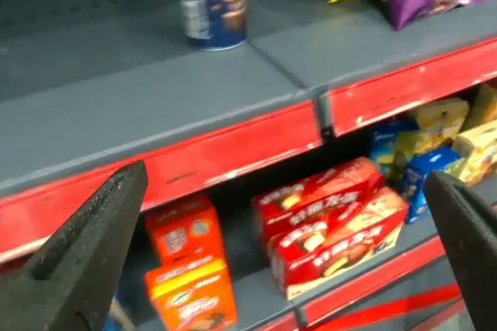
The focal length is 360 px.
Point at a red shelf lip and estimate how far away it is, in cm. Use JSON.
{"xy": [421, 83], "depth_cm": 34.7}
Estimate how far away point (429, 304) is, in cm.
100.2
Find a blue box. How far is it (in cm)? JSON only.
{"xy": [443, 159], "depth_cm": 64.7}
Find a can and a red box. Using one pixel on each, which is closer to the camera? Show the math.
Can: at (215, 13), depth ≈ 34.5 cm
Red box: at (338, 241), depth ≈ 56.6 cm
Comparison: 34.5 < 56.6
Closer to the camera: can
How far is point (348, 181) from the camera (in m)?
0.654
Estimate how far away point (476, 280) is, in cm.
9.6
